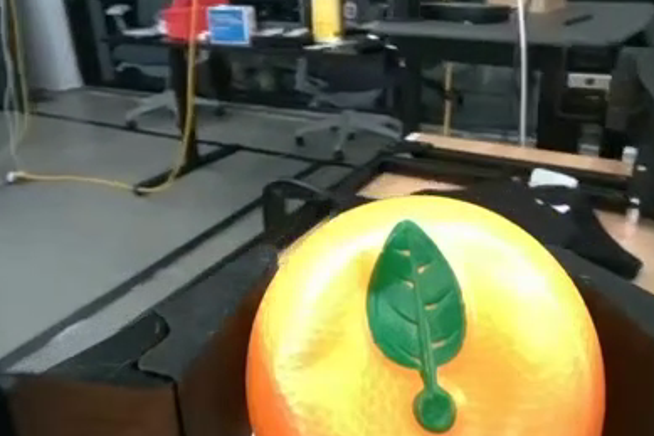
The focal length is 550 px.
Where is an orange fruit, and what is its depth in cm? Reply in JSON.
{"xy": [444, 391], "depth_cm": 6.8}
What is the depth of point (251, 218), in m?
2.489
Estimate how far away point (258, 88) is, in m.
4.050
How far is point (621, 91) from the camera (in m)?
0.373
